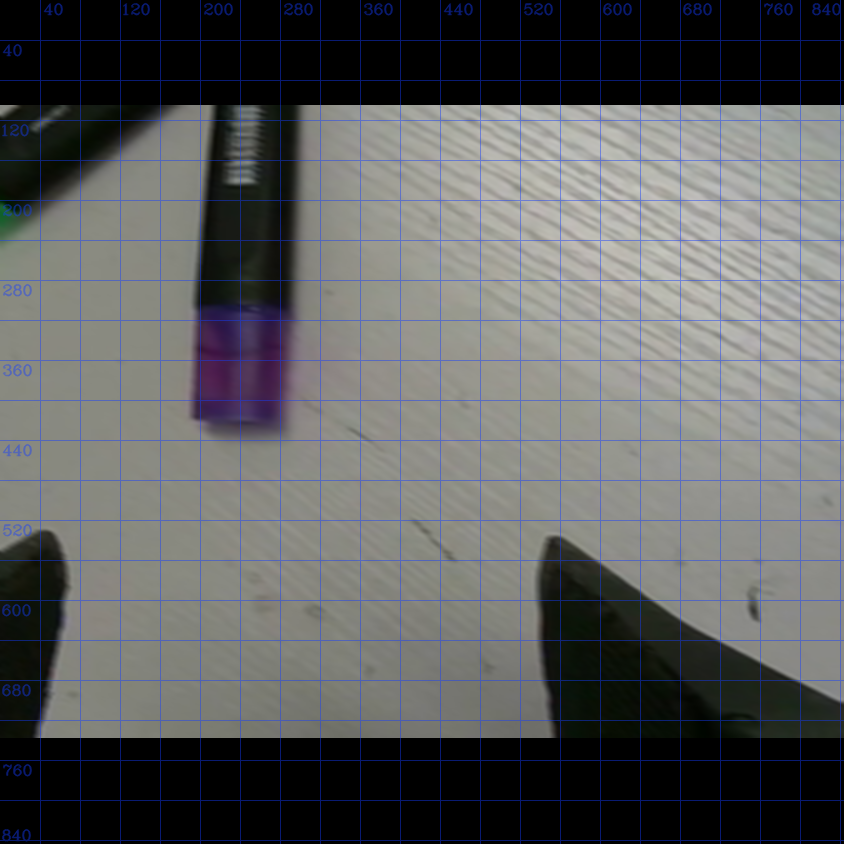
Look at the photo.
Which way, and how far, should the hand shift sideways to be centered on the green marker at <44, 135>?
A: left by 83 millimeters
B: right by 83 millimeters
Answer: A
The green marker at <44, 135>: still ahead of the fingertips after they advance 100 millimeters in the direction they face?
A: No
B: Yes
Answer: B
